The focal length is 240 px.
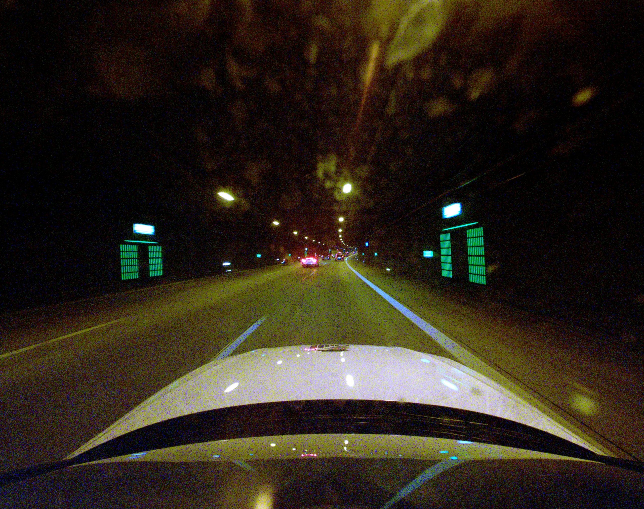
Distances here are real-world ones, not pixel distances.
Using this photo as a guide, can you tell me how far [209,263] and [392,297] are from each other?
56.4ft

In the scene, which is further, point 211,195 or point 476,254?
point 211,195

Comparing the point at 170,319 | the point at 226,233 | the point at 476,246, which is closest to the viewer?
the point at 170,319

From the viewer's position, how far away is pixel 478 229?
9.12 meters

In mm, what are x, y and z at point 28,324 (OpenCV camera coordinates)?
(-6699, 1588, 5422)

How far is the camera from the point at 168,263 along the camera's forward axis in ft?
50.5

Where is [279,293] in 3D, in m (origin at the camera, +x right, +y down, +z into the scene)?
(-1.84, 1.58, 9.46)

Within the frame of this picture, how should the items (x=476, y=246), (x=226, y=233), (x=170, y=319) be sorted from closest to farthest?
(x=170, y=319), (x=476, y=246), (x=226, y=233)

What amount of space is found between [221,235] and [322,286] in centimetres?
1557

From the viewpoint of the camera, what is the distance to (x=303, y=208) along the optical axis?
731 inches

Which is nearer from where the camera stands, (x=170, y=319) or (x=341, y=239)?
(x=170, y=319)

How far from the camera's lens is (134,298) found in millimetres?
8784

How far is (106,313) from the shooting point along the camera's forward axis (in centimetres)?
646

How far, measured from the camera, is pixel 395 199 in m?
17.0

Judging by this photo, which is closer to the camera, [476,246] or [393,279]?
[476,246]

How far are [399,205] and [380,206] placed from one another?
58.4 inches

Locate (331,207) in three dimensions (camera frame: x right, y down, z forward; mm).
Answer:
(370, -3442, 18638)

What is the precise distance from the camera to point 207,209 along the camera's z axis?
17.0m

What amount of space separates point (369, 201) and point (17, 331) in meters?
16.2

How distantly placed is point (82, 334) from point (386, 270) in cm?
1936

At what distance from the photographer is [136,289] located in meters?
10.9

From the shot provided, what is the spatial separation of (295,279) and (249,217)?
950 cm

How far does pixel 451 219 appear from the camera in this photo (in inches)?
439
